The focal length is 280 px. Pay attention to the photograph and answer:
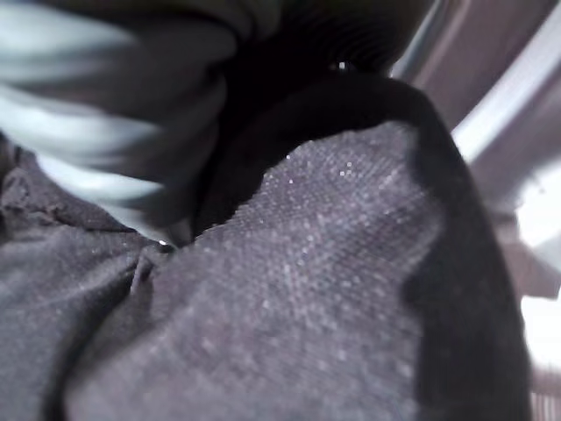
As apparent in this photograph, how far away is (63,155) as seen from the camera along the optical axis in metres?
0.062

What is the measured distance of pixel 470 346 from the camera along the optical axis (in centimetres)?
7.0

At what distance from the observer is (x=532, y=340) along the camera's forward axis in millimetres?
297

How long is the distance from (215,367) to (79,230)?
0.056 meters

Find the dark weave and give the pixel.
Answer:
(333,263)

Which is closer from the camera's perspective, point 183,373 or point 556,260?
point 183,373

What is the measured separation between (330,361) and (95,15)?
0.249 feet

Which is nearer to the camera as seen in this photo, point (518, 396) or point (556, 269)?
point (518, 396)

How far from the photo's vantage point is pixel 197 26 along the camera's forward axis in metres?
0.052

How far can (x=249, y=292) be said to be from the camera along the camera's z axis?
0.070 meters

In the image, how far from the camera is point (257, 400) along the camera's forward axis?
0.199ft

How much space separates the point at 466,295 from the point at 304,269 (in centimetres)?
5.0

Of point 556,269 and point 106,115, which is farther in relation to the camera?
point 556,269

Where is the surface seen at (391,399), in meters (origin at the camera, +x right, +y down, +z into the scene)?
(0.026, 0.036, 0.058)

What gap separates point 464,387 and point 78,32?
0.340 feet

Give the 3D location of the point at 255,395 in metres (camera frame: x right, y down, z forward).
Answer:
(-0.003, 0.038, 0.061)

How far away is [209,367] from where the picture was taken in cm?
6.6

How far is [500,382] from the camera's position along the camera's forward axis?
0.071 metres
